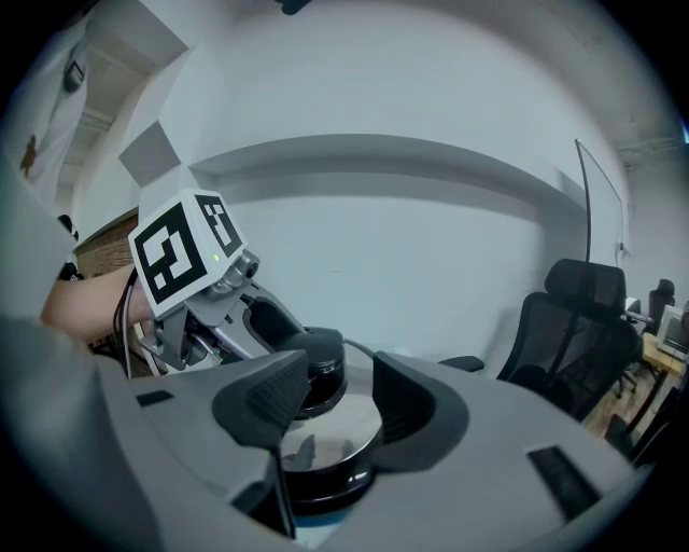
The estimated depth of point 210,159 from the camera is 41.3 cm.
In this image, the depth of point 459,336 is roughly 65.1 cm.
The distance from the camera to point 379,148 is 46.8 cm.
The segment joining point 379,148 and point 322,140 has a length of 19.3 cm.
